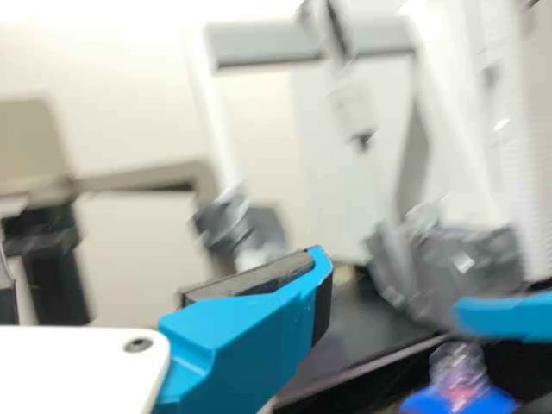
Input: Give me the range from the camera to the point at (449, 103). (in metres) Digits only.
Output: 0.452
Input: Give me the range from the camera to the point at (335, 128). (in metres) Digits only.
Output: 0.678
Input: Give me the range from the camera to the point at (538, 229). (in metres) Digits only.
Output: 0.447
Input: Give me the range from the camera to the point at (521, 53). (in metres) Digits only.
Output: 0.441
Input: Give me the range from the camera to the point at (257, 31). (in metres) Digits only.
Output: 0.418
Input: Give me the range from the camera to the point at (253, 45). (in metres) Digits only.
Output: 0.415
